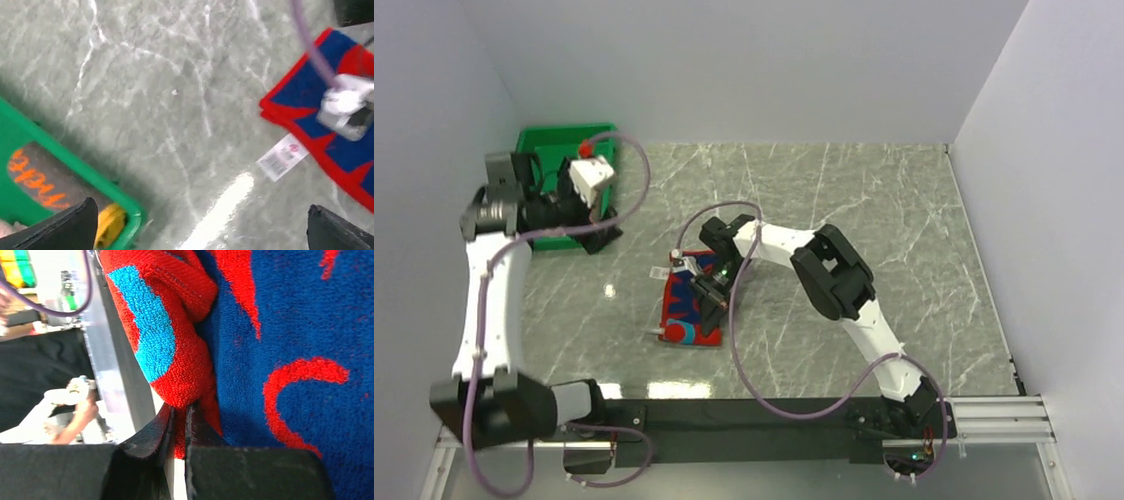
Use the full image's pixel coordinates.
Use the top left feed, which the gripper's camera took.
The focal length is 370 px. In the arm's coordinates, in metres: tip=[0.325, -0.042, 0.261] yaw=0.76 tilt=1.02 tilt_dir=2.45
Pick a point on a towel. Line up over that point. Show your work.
Towel: at (366, 160)
Going straight down, the gripper lands at: (256, 214)
Gap right in the image ≈ 0.114 m
Gap up in the image ≈ 0.055 m
Image right, in the arm's axes = (cos(yaw), sin(yaw)) = (cos(0.76), sin(0.76)) = (0.725, 0.689)
Image up, in the arm's axes = (-sin(yaw), cos(yaw)) = (-0.689, 0.725)
Move = gap right * image right + gap up * image up = 0.114 * (0.725, 0.689) + 0.055 * (-0.689, 0.725) = (0.045, 0.118) m
Goal = tip + move = (0.325, -0.042) + (0.045, 0.118) = (0.370, 0.076) m
Length of the move = sqrt(0.045^2 + 0.118^2) = 0.126 m
Lined up before moving (within 0.02 m)? 0.126 >= 0.02, so no
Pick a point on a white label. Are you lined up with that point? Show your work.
White label: at (282, 159)
Going straight down, the gripper lands at: (256, 214)
Gap right in the image ≈ 0.027 m
Gap up in the image ≈ 0.057 m
Image right, in the arm's axes = (cos(yaw), sin(yaw)) = (cos(0.76), sin(0.76)) = (0.725, 0.689)
Image up, in the arm's axes = (-sin(yaw), cos(yaw)) = (-0.689, 0.725)
Move = gap right * image right + gap up * image up = 0.027 * (0.725, 0.689) + 0.057 * (-0.689, 0.725) = (-0.020, 0.060) m
Goal = tip + move = (0.325, -0.042) + (-0.020, 0.060) = (0.305, 0.018) m
Length of the move = sqrt((-0.020)^2 + 0.060^2) = 0.063 m
Lined up (within 0.02 m)? 0.063 >= 0.02, so no
